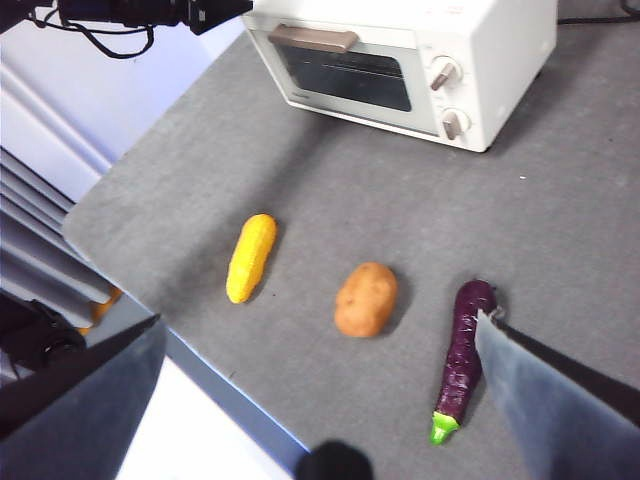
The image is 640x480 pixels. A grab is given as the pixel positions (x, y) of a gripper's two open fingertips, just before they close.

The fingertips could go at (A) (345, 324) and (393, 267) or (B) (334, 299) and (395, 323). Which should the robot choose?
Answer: B

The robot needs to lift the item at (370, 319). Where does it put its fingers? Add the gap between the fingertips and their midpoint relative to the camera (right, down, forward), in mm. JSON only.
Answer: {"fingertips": [[334, 303], [406, 287]], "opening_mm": 87, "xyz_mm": [49, 66, 526]}

